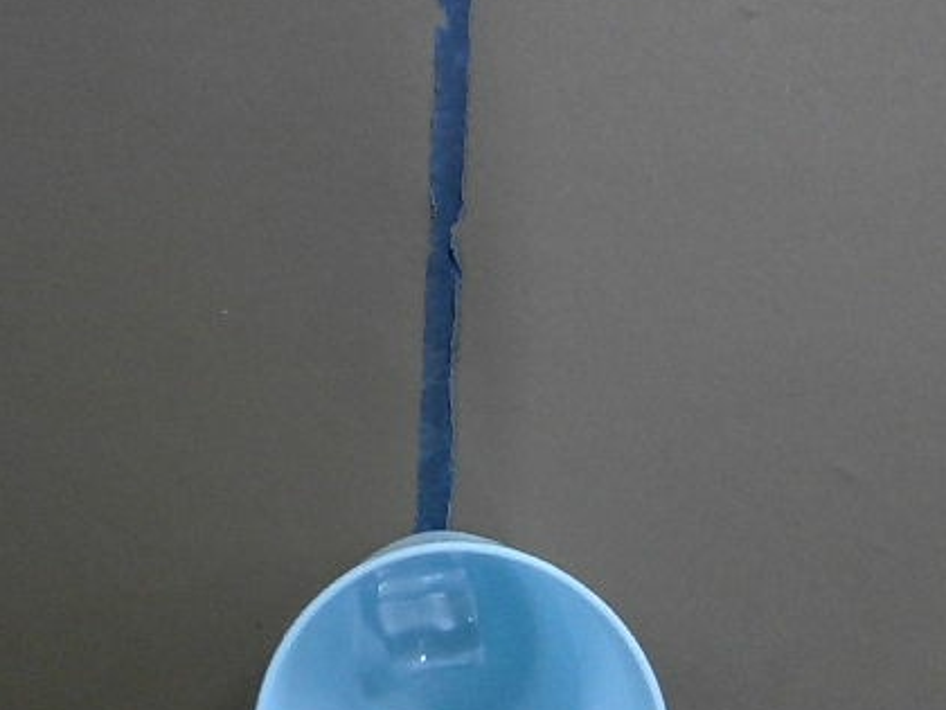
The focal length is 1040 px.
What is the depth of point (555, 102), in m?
0.283
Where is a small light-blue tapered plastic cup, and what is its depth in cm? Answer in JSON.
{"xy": [456, 634], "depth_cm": 26.8}
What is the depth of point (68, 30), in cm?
29.2
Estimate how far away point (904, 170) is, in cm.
27.6
